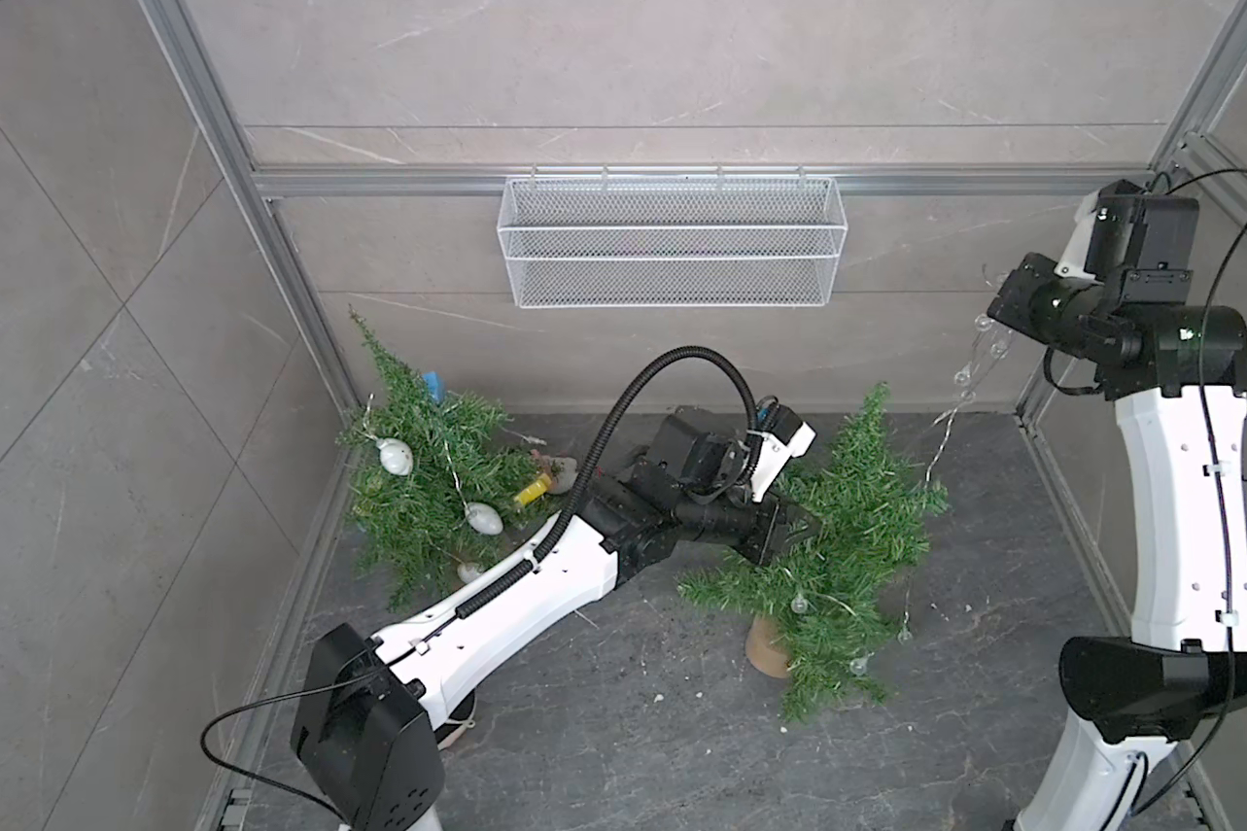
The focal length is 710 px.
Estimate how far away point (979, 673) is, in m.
0.936
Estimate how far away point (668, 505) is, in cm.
60.0
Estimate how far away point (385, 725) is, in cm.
42.4
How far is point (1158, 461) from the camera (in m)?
0.487
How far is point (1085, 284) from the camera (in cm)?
60.2
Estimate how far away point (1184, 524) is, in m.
0.476
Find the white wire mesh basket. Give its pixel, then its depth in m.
(580, 256), 0.899 m
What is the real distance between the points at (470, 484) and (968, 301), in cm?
80.2
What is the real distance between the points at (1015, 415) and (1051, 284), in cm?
69.3
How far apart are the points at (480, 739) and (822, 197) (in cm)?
82.3
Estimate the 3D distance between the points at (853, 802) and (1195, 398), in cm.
57.7
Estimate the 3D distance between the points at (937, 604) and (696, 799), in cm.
43.3
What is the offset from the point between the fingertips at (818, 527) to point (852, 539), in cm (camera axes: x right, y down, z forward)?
3.8, 1.4, 0.9
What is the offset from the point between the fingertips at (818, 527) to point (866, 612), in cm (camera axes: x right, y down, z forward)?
3.8, 8.1, -4.1
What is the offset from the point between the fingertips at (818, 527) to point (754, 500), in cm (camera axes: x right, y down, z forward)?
-7.5, -3.1, -6.5
